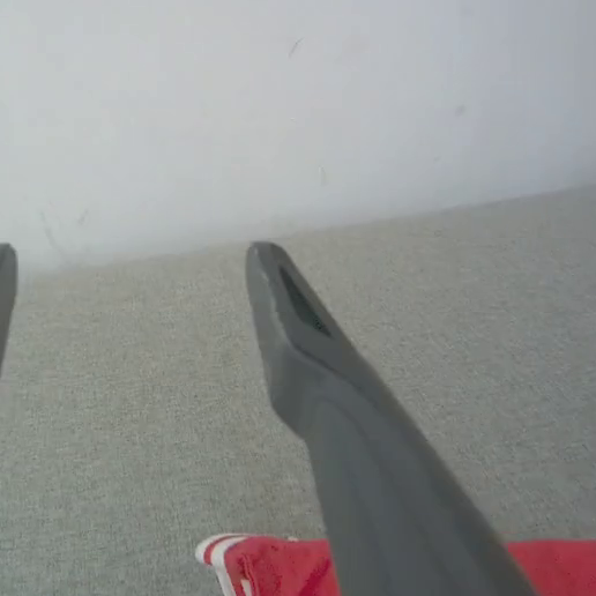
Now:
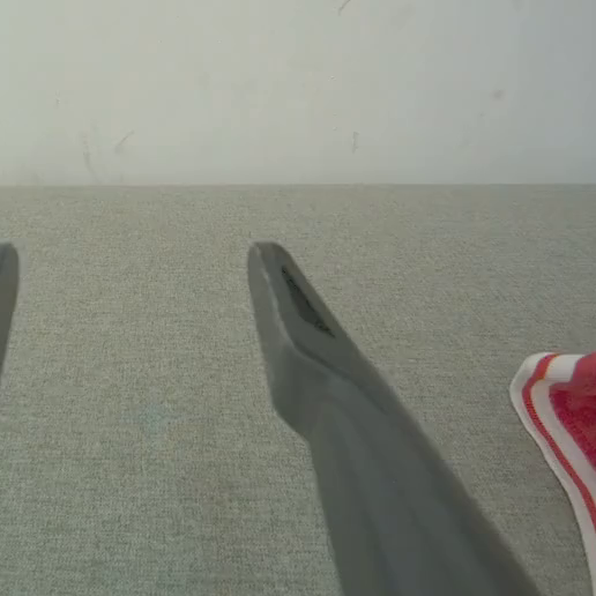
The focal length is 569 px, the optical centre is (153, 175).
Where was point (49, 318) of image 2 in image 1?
[40, 490]
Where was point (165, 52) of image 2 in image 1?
[115, 119]
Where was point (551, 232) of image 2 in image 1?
[548, 289]
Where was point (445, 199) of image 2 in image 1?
[432, 257]
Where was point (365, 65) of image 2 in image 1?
[324, 100]
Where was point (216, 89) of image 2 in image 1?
[174, 147]
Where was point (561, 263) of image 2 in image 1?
[567, 332]
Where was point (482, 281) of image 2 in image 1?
[491, 369]
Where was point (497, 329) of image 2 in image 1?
[517, 434]
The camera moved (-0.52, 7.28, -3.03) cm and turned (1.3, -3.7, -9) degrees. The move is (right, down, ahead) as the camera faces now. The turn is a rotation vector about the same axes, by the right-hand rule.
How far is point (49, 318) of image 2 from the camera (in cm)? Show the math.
Same point in image 1: (40, 490)
Lens distortion: small
Corrected for the turn = (40, 490) rotated by (-1.3, 3.7, 9) degrees = (28, 484)
Shift in y = 484 − 318 = 166 px
Pixels from centre = 484 − 175 = 309 px
Depth = (focal length × move down − pixels from centre × move ahead) ÷ shift = (569 × 7.28 − 309 × (-3.03)) ÷ 166 = (4142.32 − (-936.27)) ÷ 166 = 5078.59 ÷ 166 = 30.6 cm
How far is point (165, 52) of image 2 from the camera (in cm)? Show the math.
Same point in image 1: (115, 119)
Lens distortion: small
Corrected for the turn = (115, 119) rotated by (-1.3, 3.7, 9) degrees = (160, 130)
Shift in y = 130 − 52 = 78 px
Pixels from centre = 130 − 175 = -45 px
Depth = (focal length × move down − pixels from centre × move ahead) ÷ shift = (569 × 7.28 − (-45) × (-3.03)) ÷ 78 = (4142.32 − 136.35) ÷ 78 = 4005.97 ÷ 78 = 51.4 cm
